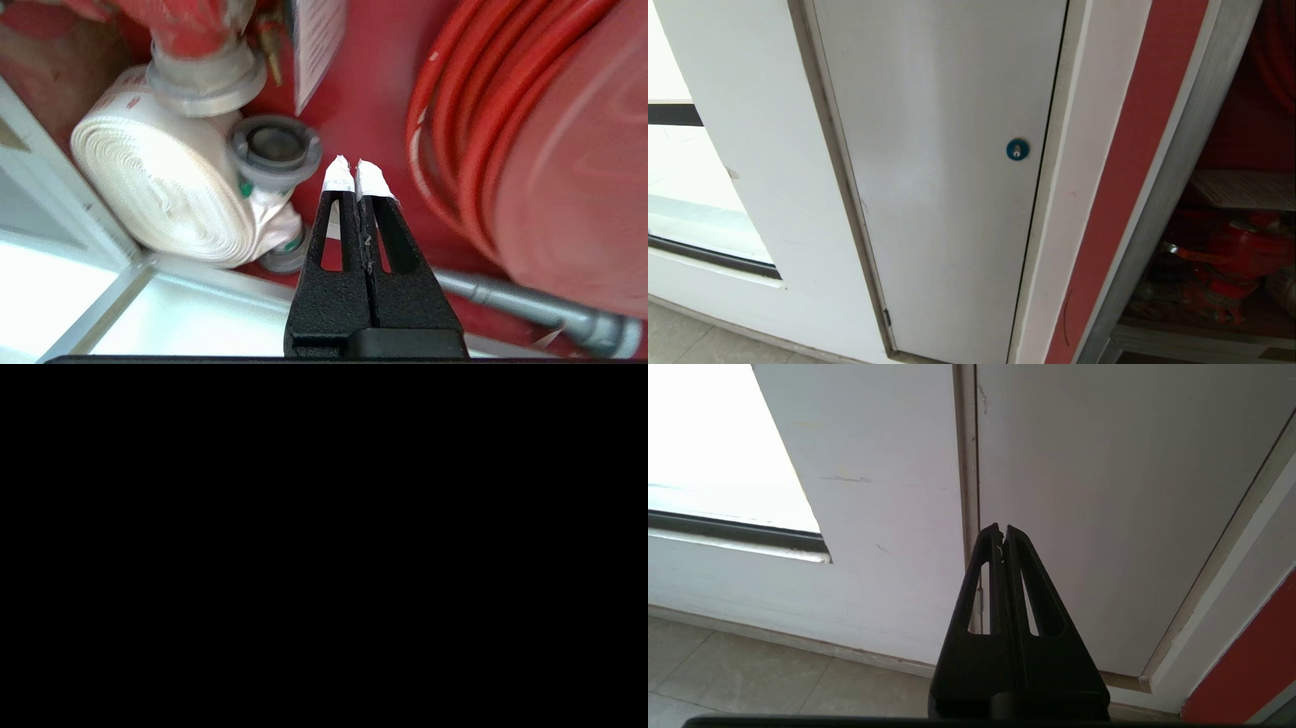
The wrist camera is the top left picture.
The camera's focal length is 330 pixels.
Operator: Tell me how far into the scene the surface at (224,121) sits, measured from the camera.
A: 994 mm
B: 1607 mm
C: 615 mm
D: 380 mm
Robot: D
Operator: What distance is the surface at (607,180) from the camera at?
A: 232 mm
B: 140 mm
C: 383 mm
D: 632 mm
Robot: A
Operator: Range to the surface at (74,85)?
A: 563 mm
B: 350 mm
C: 1461 mm
D: 907 mm
Robot: B
Operator: Which is nearer to the camera, would you say: the surface at (50,321) or the surface at (185,201)?
A: the surface at (185,201)
B: the surface at (50,321)
Robot: A
